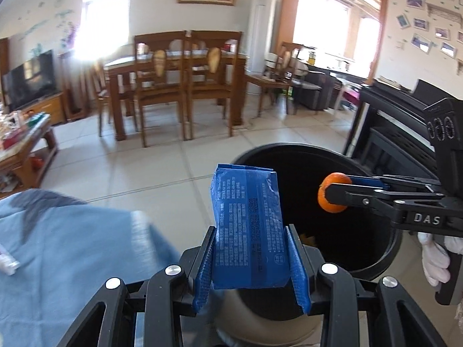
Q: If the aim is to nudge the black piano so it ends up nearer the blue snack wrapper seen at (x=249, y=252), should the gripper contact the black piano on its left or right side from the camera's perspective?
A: right
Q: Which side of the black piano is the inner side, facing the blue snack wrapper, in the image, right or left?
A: left
